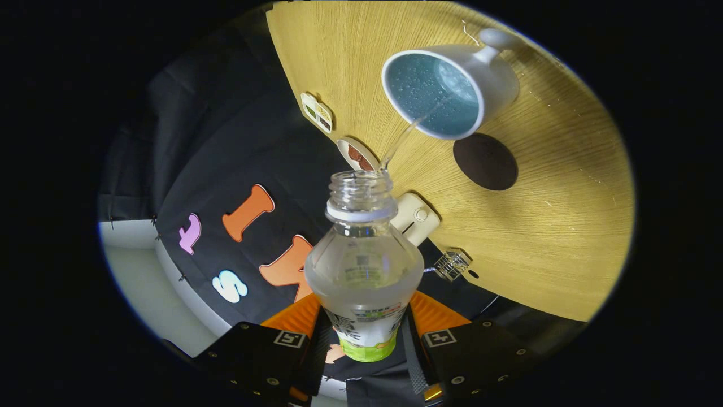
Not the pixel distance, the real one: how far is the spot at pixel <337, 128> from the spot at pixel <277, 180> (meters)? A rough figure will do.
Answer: Roughly 0.40 metres in a straight line.
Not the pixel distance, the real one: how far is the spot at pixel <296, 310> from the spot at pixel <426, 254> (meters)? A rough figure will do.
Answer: Roughly 0.72 metres in a straight line.
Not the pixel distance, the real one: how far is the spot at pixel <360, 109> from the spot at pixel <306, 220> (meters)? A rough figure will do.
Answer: Roughly 0.54 metres in a straight line.
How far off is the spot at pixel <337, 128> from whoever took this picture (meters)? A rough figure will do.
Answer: That's 0.50 metres.
